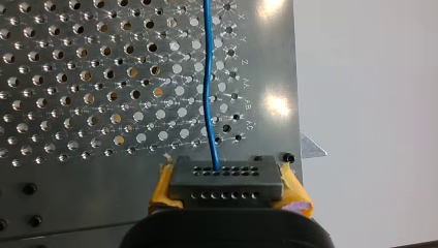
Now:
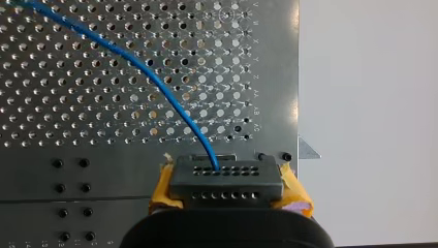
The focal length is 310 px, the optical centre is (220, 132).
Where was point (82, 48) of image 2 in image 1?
[13, 37]
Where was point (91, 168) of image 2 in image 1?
[40, 195]
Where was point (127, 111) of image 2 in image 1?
[81, 116]
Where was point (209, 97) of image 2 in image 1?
[187, 91]
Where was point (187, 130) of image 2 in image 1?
[163, 135]
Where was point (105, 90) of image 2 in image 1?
[50, 91]
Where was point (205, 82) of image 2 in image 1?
[181, 72]
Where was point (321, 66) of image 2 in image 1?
[320, 45]
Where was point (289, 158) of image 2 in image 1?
[292, 159]
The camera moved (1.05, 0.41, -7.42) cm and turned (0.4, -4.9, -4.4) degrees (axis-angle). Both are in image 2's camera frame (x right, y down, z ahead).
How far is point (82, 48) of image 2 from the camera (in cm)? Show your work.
In image 1: (13, 37)
Lens distortion: small
With the camera's turn undone = (13, 37) rotated by (-0.4, 4.9, 4.4) degrees = (57, 30)
Disparity in x = 57 - 82 = -25 px
Pixels from centre = 57 - 220 = -163 px
Depth = (focal length · move right - pixels from centre · move ahead) / disparity = (310 · 1.05 - (-163) · (-7.42)) / (-25) = (325.5 - 1209.46) / (-25) = -883.96 / (-25) = 35.4 cm
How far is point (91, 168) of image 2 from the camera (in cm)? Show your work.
In image 1: (40, 195)
Lens distortion: small
With the camera's turn undone = (40, 195) rotated by (-0.4, 4.9, 4.4) degrees = (70, 182)
Disparity in x = 70 - 91 = -21 px
Pixels from centre = 70 - 220 = -150 px
Depth = (focal length · move right - pixels from centre · move ahead) / disparity = (310 · 1.05 - (-150) · (-7.42)) / (-21) = (325.5 - 1113) / (-21) = -787.5 / (-21) = 37.5 cm
